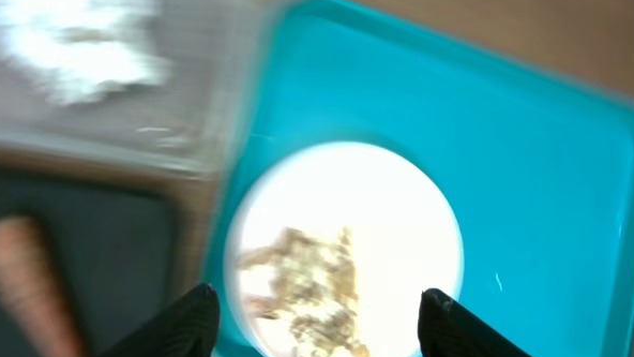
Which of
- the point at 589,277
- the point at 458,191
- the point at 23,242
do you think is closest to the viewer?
the point at 23,242

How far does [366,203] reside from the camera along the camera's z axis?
282 millimetres

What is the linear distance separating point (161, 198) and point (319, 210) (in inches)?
4.70

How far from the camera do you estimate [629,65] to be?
0.36 metres

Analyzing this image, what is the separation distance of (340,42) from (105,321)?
0.917ft

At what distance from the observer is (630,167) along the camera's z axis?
354 millimetres

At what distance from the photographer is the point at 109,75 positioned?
253mm

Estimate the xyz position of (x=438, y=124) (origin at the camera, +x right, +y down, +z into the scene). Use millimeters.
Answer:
(108, -48, 309)

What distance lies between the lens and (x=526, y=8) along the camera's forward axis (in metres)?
0.33

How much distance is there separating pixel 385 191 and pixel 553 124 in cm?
19.3

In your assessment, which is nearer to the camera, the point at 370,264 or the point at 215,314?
the point at 215,314

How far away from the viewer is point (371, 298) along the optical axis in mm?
284

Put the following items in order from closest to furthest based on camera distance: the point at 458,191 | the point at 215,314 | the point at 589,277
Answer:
the point at 215,314, the point at 458,191, the point at 589,277

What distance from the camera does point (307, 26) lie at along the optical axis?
0.933 feet

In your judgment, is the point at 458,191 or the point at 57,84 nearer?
the point at 57,84

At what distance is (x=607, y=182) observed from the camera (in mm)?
348

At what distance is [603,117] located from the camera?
347 mm

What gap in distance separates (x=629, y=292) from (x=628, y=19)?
280 millimetres

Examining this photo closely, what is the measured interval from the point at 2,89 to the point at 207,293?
259 mm

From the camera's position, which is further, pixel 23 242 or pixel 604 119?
pixel 604 119

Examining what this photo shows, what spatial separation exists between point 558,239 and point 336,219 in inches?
9.04

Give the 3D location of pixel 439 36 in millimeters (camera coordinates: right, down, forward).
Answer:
(106, -122, 297)

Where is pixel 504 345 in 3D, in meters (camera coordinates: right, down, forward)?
(0.034, 0.031, 0.063)
